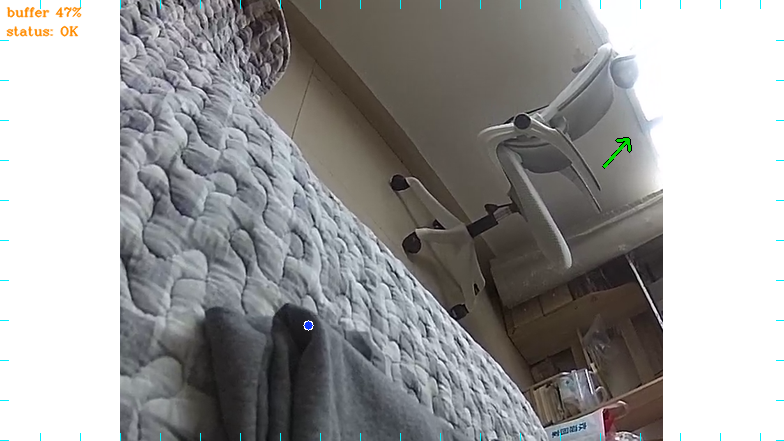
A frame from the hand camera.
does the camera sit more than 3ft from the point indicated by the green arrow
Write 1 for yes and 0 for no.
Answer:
1
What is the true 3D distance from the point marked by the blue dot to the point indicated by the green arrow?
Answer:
Somewhere around 7.7ft.
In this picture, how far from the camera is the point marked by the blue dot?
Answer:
About 0.6ft.
